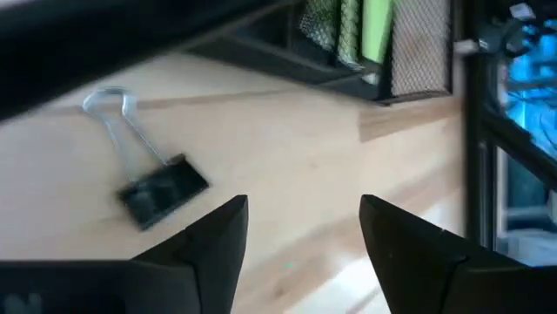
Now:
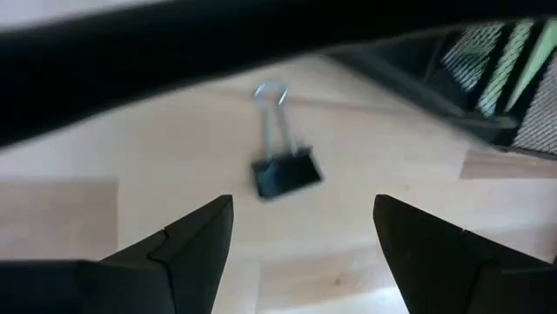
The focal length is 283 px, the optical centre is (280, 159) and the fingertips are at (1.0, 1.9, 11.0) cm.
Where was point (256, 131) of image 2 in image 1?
[107, 152]
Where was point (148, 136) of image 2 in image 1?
out of view
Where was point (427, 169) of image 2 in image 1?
[326, 142]
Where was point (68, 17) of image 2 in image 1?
out of view
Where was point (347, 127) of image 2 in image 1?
[222, 121]
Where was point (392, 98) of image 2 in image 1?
[260, 79]
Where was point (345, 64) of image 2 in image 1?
[197, 56]
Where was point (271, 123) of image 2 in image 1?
[125, 138]
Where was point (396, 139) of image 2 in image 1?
[281, 120]
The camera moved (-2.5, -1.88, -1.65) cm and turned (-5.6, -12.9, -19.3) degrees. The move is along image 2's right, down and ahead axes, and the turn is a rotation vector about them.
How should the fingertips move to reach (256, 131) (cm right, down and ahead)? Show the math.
In image 1: (107, 152)
Lens distortion: small
With the camera's turn undone = (107, 152) rotated by (5.6, 12.9, 19.3) degrees = (197, 84)
Shift in x = 197 - 256 = -59 px
Pixels from centre = 197 - 280 = -83 px
Depth = (focal length · move right - pixels from centre · move ahead) / shift = (283 · (-2.5) - (-83) · (-1.65)) / (-59) = (-707.5 - 136.95) / (-59) = -844.45 / (-59) = 14.3 cm
Right of the camera = (x - centre x) · depth / focal length = (256 - 280) · 14.3 / 283 = -1.2 cm
Down from the camera = (y - centre y) · depth / focal length = (131 - 159) · 14.3 / 283 = -1.4 cm
From the fingertips = (right, down, depth) - fingertips = (-1.2, -1.4, 14.3) - (1.0, 1.9, 11.0) = (-2.2, -3.3, 3.3) cm
If I closed now, would that point be between the fingertips? no
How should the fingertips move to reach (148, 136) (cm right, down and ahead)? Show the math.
In image 1: out of view, so can't triangulate
Depth by eye ≈ 12.1 cm
Right of the camera = (x - centre x) · depth / focal length = (148 - 280) · 12.1 / 283 = -5.6 cm
Down from the camera = (y - centre y) · depth / focal length = (136 - 159) · 12.1 / 283 = -1.0 cm
From the fingertips = (right, down, depth) - fingertips = (-5.6, -1.0, 12.1) - (1.0, 1.9, 11.0) = (-6.6, -2.9, 1.1) cm
If I closed now, would that point be between the fingertips? no
